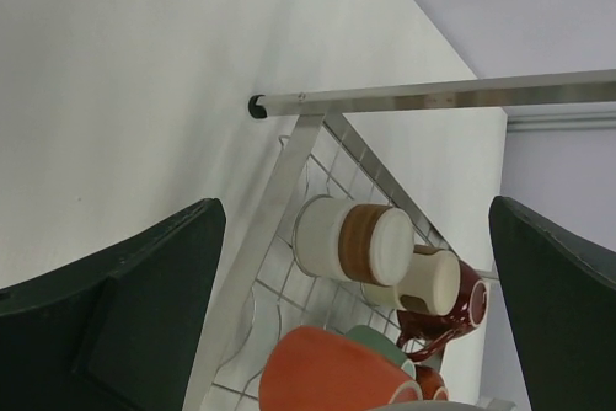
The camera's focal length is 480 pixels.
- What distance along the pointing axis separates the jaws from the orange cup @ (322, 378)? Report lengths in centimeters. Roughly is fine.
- 1 centimeter
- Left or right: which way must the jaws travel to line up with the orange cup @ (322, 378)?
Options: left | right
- left
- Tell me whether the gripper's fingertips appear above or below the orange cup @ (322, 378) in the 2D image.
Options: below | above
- above
